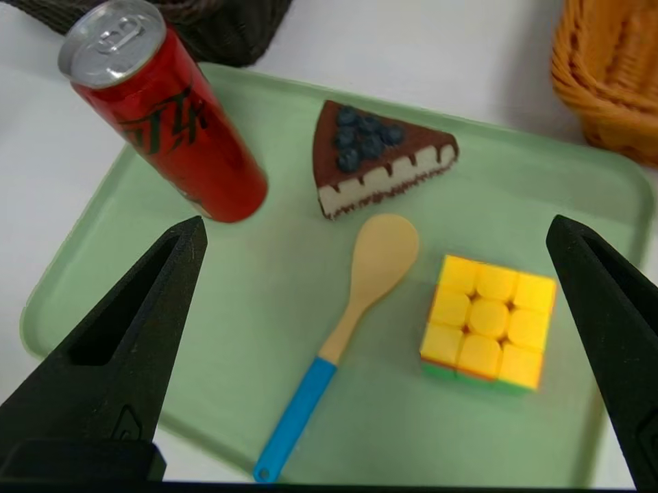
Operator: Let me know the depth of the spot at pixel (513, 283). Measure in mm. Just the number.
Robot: 220
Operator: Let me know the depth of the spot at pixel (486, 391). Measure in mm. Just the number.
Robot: 254
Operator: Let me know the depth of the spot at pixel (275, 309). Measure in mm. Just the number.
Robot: 300
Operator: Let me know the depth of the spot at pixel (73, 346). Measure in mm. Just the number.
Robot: 77
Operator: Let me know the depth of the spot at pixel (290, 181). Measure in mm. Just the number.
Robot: 334
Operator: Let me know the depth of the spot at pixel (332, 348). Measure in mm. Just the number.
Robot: 271
